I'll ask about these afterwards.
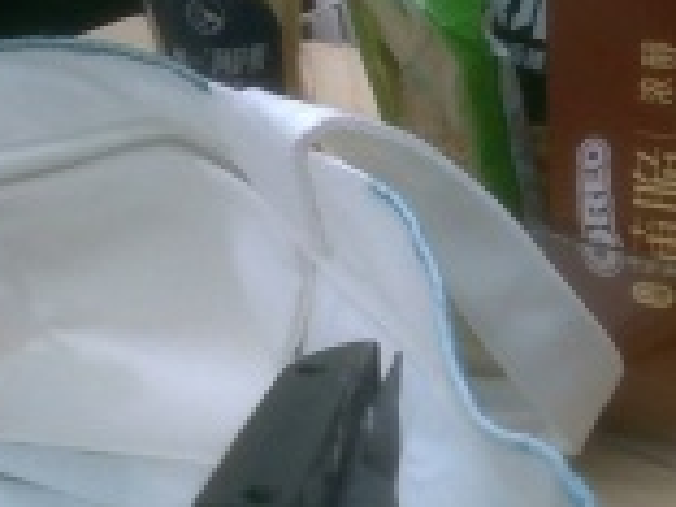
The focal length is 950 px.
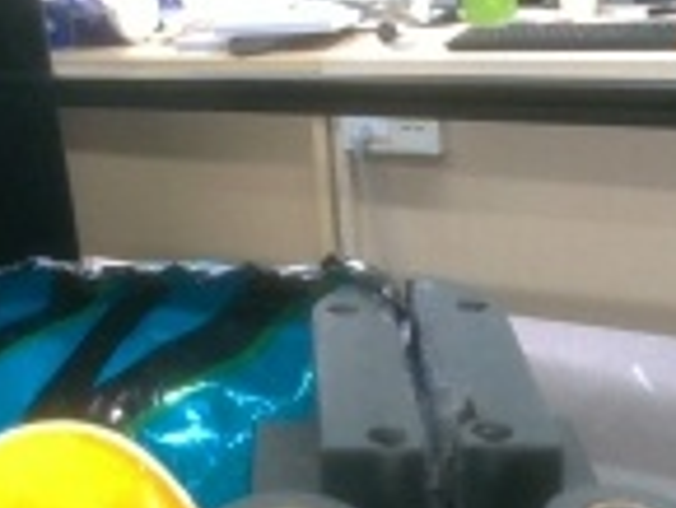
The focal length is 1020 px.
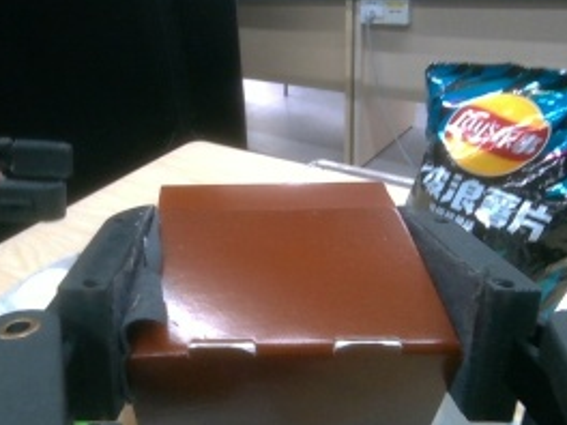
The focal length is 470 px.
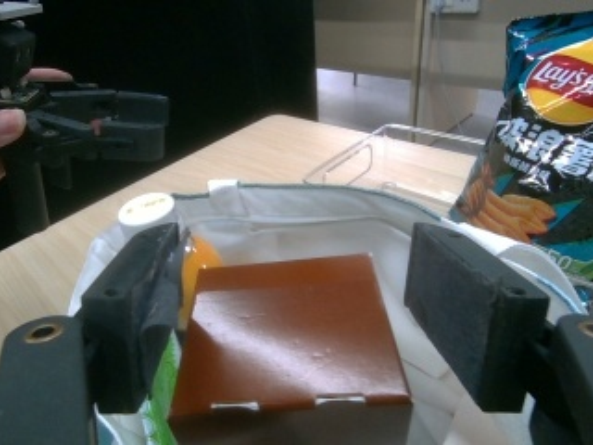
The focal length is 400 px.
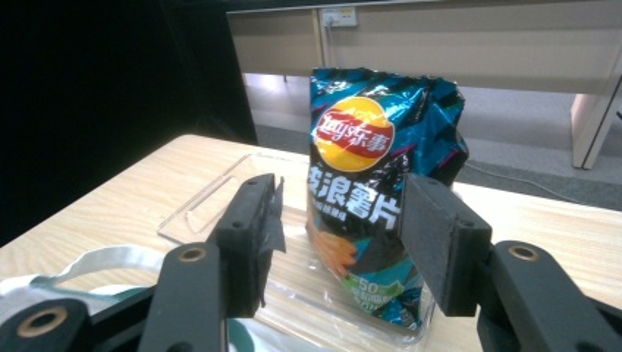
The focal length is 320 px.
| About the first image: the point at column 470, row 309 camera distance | 20.2 cm. |
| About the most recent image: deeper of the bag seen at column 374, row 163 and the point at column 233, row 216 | The bag seen at column 374, row 163. |
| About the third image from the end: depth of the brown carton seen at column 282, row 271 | 9.0 cm. |
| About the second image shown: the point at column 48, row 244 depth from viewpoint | 137.7 cm. |
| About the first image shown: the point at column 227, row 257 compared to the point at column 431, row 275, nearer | The point at column 431, row 275. |
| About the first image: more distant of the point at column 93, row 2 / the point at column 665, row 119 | The point at column 93, row 2. |
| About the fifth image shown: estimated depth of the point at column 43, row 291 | 20.2 cm. |
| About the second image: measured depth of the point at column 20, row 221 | 137.8 cm. |
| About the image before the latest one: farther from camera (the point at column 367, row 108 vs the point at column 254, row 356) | The point at column 367, row 108. |
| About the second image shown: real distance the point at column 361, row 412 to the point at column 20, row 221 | 136.4 cm. |
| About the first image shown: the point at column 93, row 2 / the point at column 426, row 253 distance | 149.6 cm. |
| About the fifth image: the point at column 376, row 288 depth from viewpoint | 25.4 cm. |
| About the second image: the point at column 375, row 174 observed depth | 157.8 cm. |
